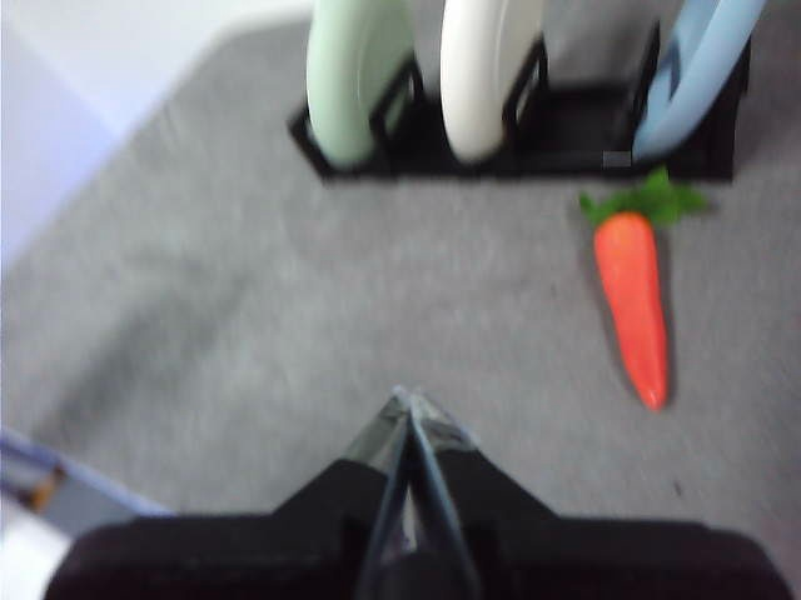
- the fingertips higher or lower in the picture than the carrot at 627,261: lower
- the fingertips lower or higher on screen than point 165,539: higher
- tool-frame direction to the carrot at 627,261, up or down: down
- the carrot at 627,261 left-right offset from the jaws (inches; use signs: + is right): 5.7
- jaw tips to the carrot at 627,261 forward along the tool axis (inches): 9.7
